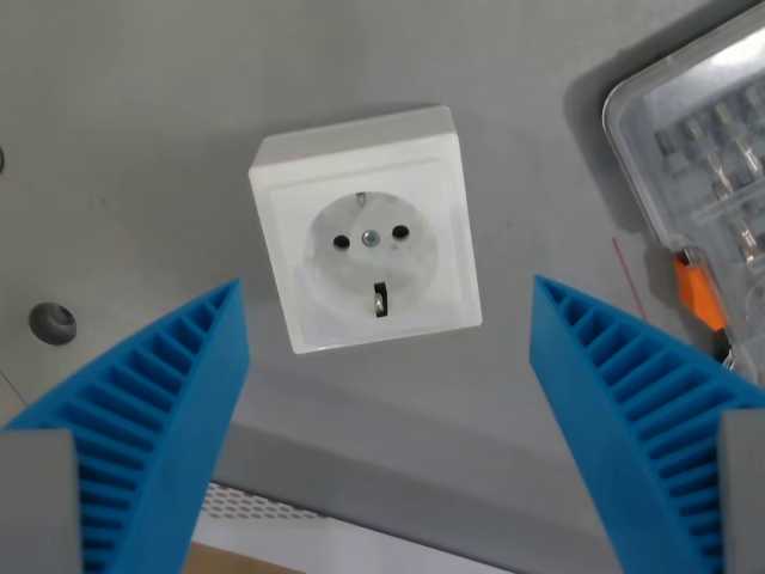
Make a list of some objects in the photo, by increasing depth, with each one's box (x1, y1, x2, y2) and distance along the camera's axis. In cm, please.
- white power socket: [250, 106, 482, 353], 22.2 cm
- clear plastic case: [604, 5, 765, 385], 23.0 cm

